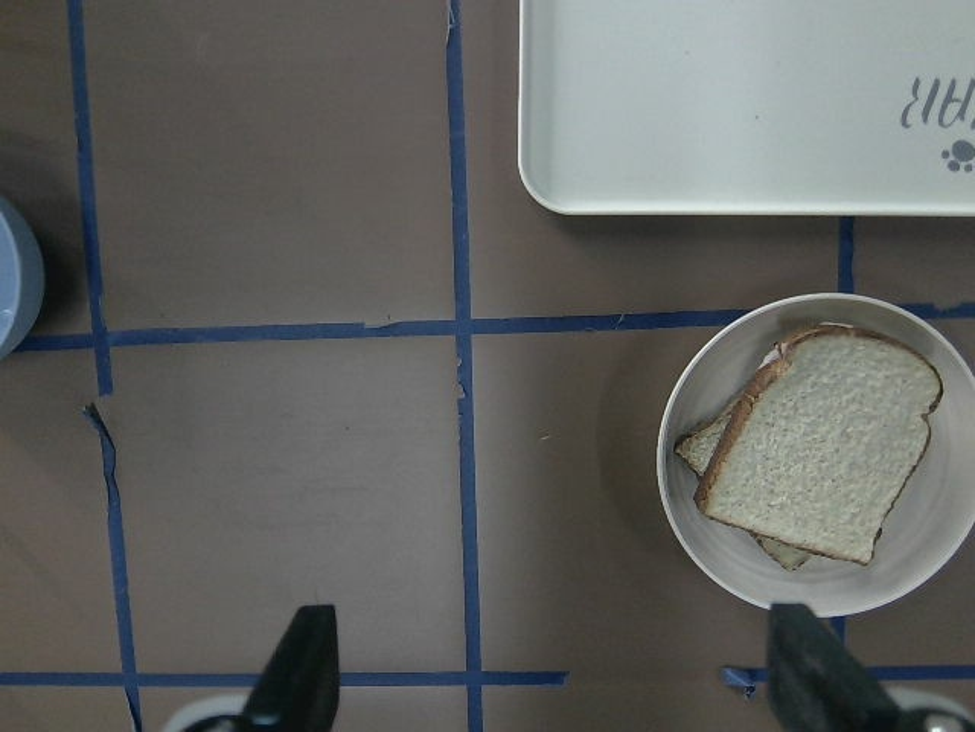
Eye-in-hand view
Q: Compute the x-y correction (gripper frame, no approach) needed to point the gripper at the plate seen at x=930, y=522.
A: 263 millimeters to the right and 72 millimeters down
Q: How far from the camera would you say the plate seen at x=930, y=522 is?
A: about 446 millimeters
